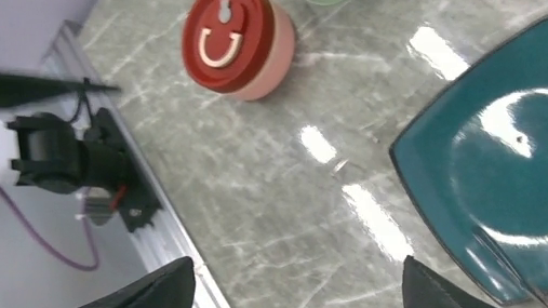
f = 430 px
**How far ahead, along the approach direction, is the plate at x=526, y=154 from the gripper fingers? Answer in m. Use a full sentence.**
The plate at x=526, y=154 lies ahead of the gripper tips, along the gripper axis, by 0.171 m.

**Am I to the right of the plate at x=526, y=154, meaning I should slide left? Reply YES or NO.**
NO.

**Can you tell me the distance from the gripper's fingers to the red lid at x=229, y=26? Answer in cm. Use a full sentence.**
The red lid at x=229, y=26 lies roughly 36.6 cm from the fingertips.

